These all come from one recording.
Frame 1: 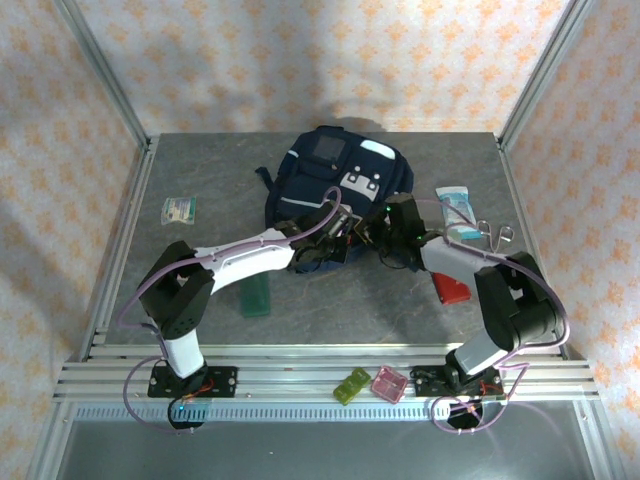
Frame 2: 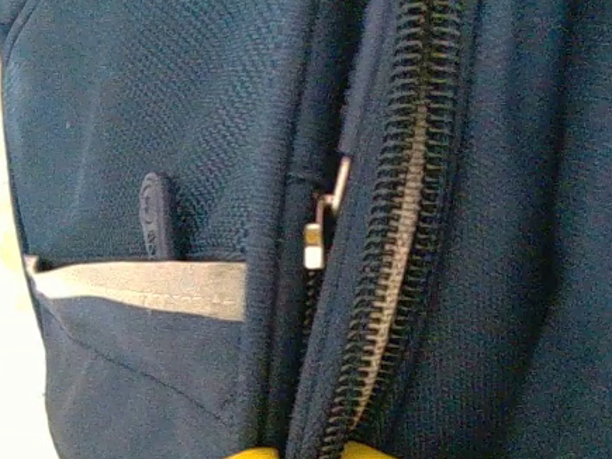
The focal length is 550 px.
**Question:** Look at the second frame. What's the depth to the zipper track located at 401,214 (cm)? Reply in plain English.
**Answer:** Approximately 8.1 cm.

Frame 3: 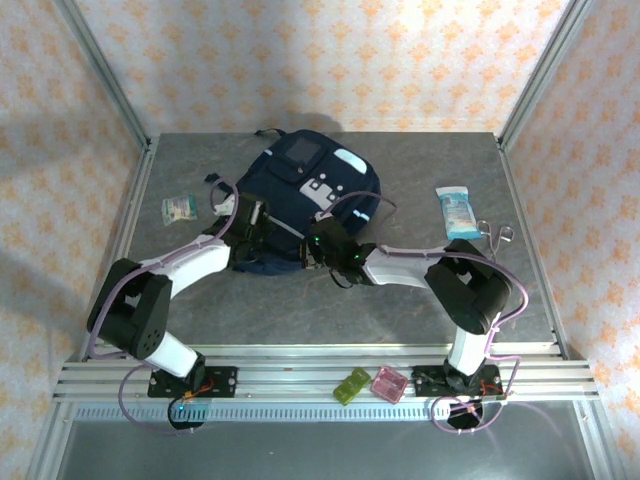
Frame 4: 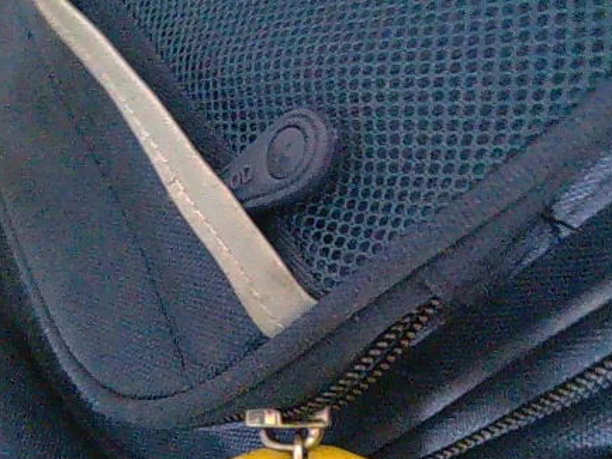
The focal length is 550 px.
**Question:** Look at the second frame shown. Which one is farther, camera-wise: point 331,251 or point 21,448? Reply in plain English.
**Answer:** Probably point 21,448.

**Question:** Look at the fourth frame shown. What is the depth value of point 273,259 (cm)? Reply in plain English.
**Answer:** Point 273,259 sits about 8.5 cm away.

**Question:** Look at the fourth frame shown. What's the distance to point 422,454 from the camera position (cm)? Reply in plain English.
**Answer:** It's roughly 9.2 cm from the lens.

